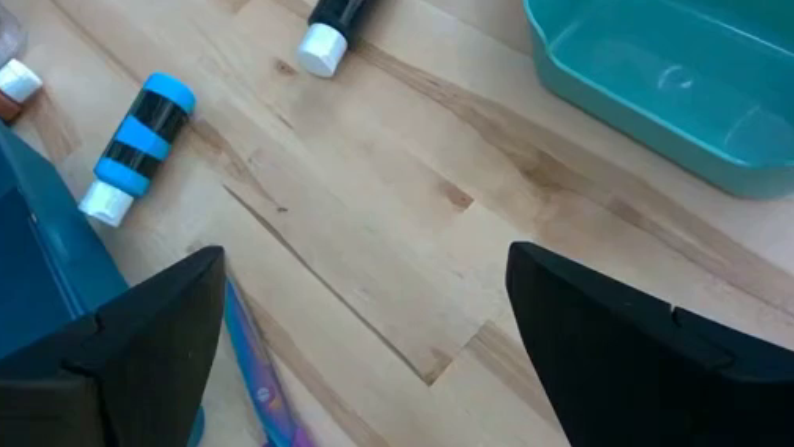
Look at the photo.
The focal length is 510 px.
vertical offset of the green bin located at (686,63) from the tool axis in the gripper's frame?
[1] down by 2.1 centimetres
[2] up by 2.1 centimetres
2
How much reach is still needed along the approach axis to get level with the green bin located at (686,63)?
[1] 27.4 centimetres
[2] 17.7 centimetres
2
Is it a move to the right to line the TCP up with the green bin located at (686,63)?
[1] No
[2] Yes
2
